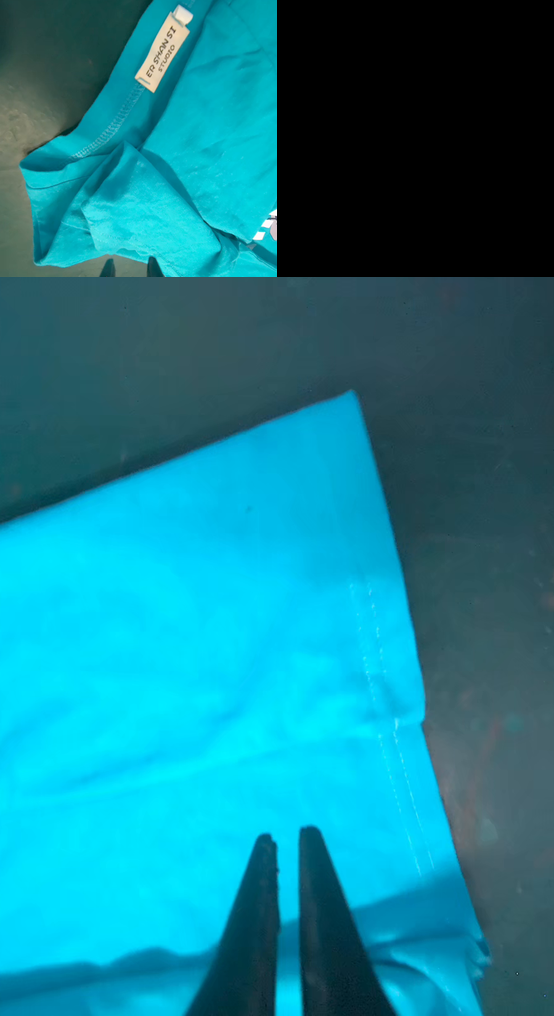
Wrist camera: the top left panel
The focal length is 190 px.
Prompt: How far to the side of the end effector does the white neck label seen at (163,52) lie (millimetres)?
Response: right 21

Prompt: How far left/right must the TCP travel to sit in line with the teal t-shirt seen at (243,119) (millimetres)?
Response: right 85

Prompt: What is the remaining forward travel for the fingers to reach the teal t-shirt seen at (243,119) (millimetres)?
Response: 72

